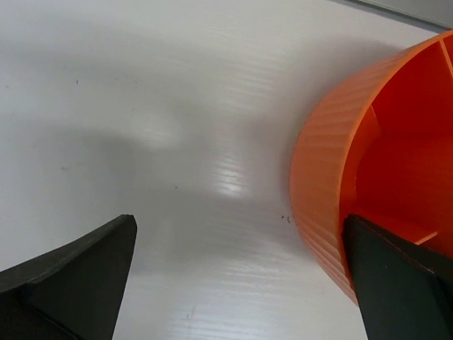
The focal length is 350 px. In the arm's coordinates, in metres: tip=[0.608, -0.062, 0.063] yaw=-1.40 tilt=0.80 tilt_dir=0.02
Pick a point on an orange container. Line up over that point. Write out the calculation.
Orange container: at (402, 149)
Where the gripper would land: (221, 198)
Error right in the picture ≈ 0.087 m
Error up in the picture ≈ 0.031 m
Picture right, in the arm's axes = (cos(yaw), sin(yaw)) = (cos(-1.40), sin(-1.40)) = (0.170, -0.985)
Picture up, in the arm's axes = (-sin(yaw), cos(yaw)) = (0.985, 0.170)
Move = error right × picture right + error up × picture up = 0.087 × (0.170, -0.985) + 0.031 × (0.985, 0.170) = (0.045, -0.080) m
New position = tip + move = (0.608, -0.062) + (0.045, -0.080) = (0.653, -0.142) m
Distance to move = √(0.045² + (-0.080)²) = 0.092 m
Lined up to begin with (within 0.02 m)? 0.092 ≥ 0.02, so no
